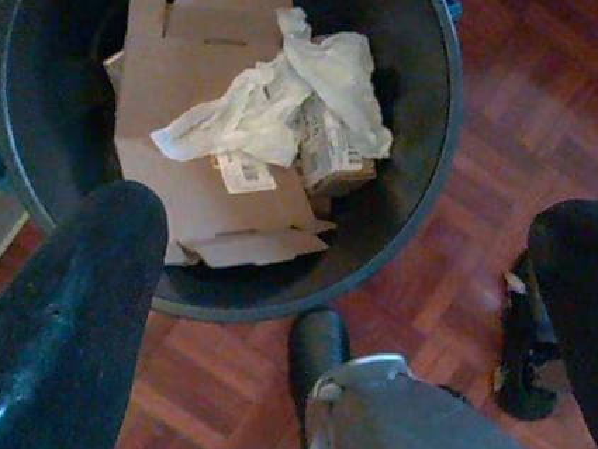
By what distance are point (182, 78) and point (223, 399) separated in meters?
0.365

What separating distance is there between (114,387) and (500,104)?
656 millimetres

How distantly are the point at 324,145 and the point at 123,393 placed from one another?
41.6 centimetres

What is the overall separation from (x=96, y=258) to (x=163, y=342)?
0.593 metres

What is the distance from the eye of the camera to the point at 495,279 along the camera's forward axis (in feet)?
2.200

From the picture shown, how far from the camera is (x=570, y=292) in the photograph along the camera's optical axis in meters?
0.090

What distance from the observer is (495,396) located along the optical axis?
0.676 metres

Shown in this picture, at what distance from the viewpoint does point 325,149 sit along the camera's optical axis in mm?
485

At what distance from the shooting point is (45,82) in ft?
1.292

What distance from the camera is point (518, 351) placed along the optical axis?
64.7 cm

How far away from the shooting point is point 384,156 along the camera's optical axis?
18.32 inches

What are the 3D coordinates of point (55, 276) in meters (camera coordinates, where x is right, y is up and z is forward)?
(-0.029, -0.006, 0.069)

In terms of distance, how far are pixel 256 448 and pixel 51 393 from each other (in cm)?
63.7

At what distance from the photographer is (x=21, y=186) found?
0.352 meters

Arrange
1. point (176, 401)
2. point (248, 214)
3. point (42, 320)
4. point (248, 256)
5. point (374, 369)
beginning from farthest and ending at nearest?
point (176, 401), point (248, 214), point (248, 256), point (374, 369), point (42, 320)

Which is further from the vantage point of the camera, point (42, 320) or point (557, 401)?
point (557, 401)

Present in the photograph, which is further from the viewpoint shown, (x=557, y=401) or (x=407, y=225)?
(x=557, y=401)

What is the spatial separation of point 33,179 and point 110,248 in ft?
1.032

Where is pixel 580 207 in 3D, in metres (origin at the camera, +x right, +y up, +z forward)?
(0.046, 0.003, 0.093)

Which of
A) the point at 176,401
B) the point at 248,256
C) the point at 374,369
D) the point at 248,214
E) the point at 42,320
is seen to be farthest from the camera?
the point at 176,401

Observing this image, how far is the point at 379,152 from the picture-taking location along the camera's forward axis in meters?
0.466

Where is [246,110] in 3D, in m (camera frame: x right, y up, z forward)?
(-0.046, 0.098, 0.491)
